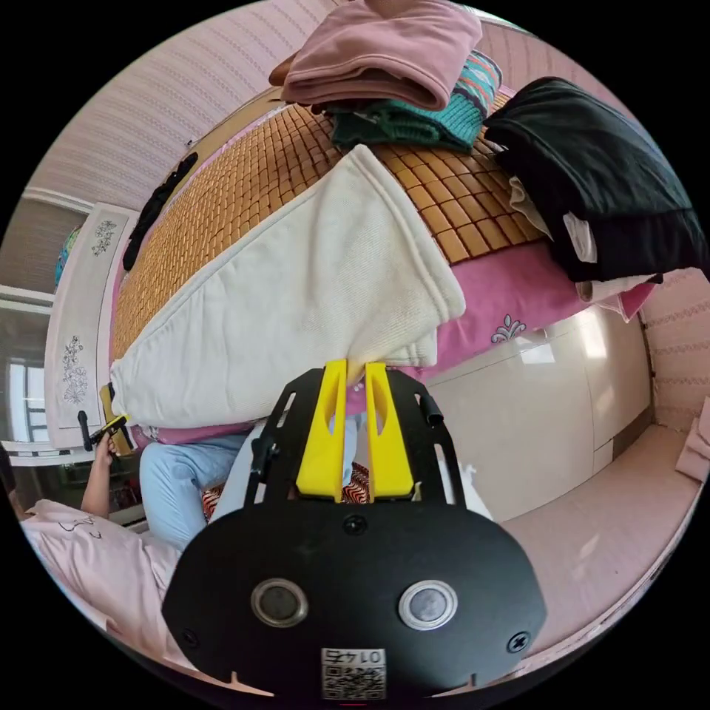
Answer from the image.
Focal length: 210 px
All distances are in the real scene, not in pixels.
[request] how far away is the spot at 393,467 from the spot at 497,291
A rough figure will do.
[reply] 24 centimetres
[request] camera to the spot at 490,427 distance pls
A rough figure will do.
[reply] 75 centimetres
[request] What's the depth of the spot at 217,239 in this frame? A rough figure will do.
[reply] 35 centimetres
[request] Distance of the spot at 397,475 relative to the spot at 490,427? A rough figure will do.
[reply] 91 centimetres
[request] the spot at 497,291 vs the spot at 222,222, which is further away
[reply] the spot at 222,222
